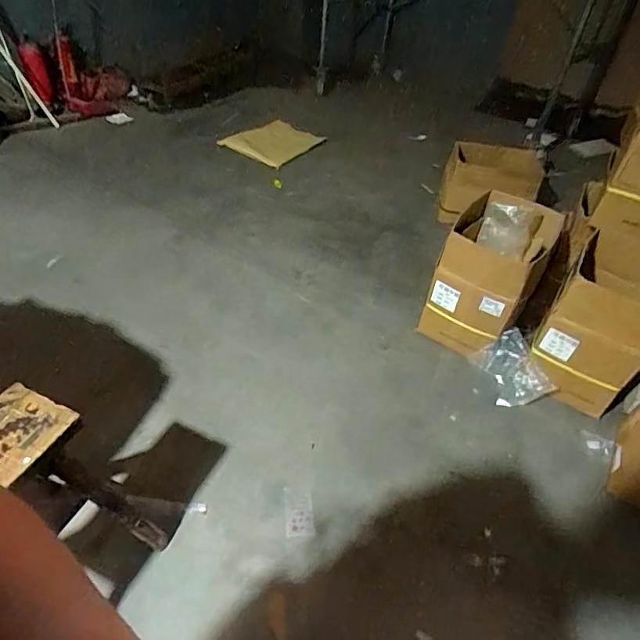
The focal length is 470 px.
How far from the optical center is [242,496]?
1.310 metres

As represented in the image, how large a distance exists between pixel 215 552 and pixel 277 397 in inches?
19.92

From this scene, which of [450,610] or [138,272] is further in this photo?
[138,272]

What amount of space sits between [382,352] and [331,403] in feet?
1.052

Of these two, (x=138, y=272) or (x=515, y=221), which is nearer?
(x=515, y=221)

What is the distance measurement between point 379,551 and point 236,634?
1.331 ft

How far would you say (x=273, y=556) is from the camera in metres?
1.218

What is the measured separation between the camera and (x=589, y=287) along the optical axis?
142.9cm

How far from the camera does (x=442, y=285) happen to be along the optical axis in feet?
5.467

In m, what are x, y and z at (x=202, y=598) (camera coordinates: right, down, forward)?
(-0.285, 0.674, 1.134)

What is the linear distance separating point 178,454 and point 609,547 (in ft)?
4.180

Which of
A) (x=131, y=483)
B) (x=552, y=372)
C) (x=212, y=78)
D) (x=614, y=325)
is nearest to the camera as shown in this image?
(x=131, y=483)

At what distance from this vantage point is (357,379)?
1.685 metres

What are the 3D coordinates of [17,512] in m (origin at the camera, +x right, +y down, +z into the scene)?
(-0.239, 0.153, 0.371)

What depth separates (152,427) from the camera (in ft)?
4.686

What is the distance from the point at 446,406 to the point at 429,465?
24.6 cm

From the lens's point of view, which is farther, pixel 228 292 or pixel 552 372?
pixel 228 292

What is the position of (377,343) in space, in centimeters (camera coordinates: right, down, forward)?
(22.3, 8.9, 181.5)

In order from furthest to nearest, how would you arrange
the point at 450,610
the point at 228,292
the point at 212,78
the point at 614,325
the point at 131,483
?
the point at 212,78 → the point at 228,292 → the point at 614,325 → the point at 131,483 → the point at 450,610

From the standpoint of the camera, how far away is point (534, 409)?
1587mm

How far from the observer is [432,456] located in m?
1.462

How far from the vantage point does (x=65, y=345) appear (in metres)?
1.608

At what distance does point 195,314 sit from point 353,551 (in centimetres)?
110.0
